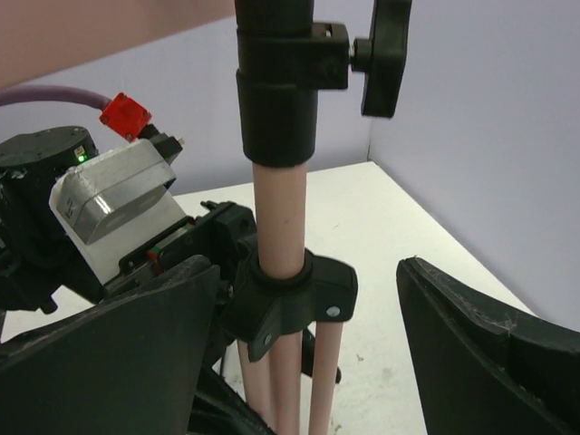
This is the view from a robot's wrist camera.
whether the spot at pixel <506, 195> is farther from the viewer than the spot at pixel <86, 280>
Yes
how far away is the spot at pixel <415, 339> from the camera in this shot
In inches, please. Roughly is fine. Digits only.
5
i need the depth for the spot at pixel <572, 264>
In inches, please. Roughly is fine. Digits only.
19
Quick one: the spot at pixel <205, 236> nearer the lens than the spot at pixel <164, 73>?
Yes
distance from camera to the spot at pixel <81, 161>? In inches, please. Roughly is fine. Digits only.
9
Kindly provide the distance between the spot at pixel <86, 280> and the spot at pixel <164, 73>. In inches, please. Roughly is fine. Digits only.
20
